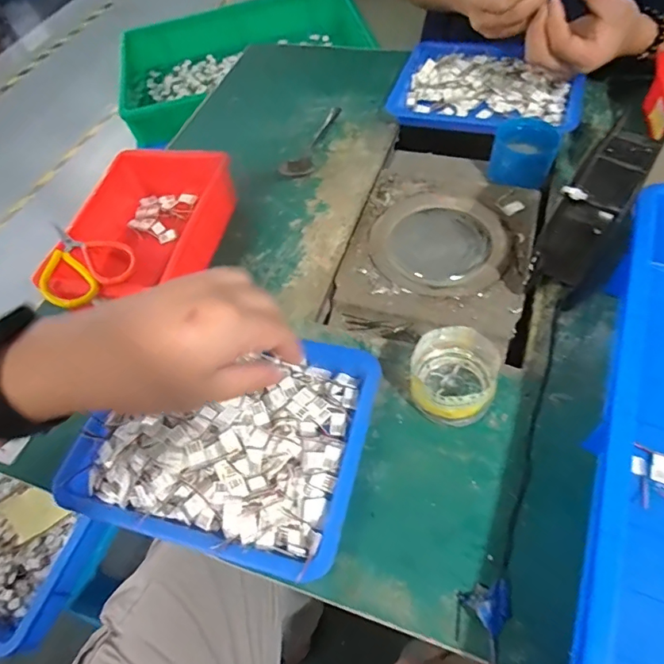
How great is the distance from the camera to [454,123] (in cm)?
55.4

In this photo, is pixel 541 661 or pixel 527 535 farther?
pixel 527 535

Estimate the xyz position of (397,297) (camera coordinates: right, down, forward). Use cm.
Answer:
(6.2, -3.2, 44.4)

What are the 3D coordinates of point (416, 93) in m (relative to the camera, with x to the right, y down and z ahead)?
(0.104, -0.294, 0.582)

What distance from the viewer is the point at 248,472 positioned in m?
0.338

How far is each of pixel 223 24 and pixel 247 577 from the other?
93.2 cm

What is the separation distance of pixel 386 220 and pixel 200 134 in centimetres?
28.6

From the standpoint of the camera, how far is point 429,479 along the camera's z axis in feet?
1.141

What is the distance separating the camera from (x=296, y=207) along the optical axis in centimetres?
52.3

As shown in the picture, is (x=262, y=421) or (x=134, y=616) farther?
(x=134, y=616)

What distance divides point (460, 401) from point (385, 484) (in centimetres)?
8.4

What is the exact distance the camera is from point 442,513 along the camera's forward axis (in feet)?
1.095

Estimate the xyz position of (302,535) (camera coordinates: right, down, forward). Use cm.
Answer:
(-2.0, 13.9, 32.4)

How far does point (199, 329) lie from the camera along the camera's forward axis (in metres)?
0.248

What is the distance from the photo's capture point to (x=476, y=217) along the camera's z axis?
0.483 metres

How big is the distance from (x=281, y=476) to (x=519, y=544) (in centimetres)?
16.9

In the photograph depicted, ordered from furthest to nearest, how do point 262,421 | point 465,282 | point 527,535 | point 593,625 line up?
point 465,282
point 262,421
point 527,535
point 593,625

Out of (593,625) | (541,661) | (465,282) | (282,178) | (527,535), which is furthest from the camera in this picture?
(282,178)

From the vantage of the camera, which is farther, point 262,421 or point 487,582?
point 262,421

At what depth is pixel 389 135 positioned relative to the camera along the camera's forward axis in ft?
1.852

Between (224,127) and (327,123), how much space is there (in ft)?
0.450

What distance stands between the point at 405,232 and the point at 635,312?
8.99 inches

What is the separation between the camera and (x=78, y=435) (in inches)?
14.39
